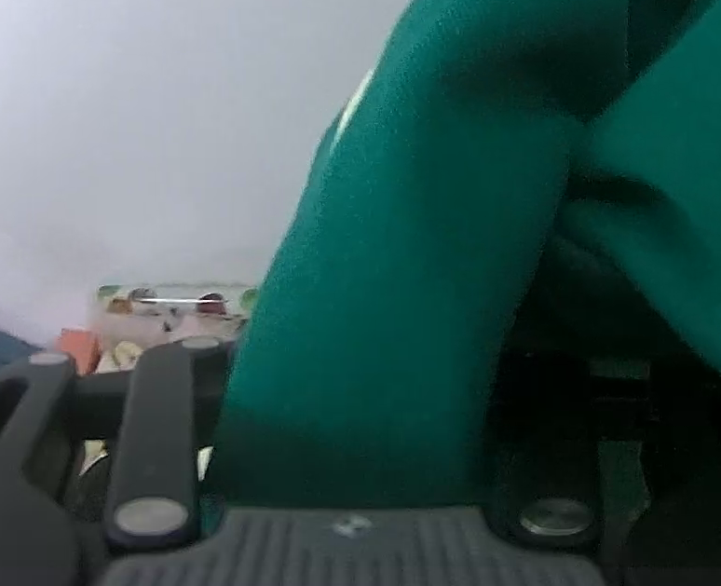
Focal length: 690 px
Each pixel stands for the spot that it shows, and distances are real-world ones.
Operator: What is the distance between the spot at (x=111, y=117) and the spot at (x=292, y=382), measured point to point?
Robot: roughly 6.0ft
Operator: Estimate how far the spot at (x=190, y=118) lies from the spot at (x=183, y=10) in the physical scene.
Robot: roughly 1.0ft
Operator: In this image, which is closer: the spot at (x=292, y=382) or the spot at (x=79, y=120)?
Robot: the spot at (x=292, y=382)
Operator: Need depth of the spot at (x=183, y=10) from the camera.
Robot: roughly 4.9ft
Operator: What distance is there between the spot at (x=22, y=191) and the spot at (x=79, y=120)?
Robot: roughly 1.2ft
Operator: How far off is the spot at (x=22, y=191) from whoever took this picture?
Robot: roughly 6.3ft
Operator: What's the distance from my viewpoint to the spot at (x=28, y=119)?
Robot: roughly 5.7ft
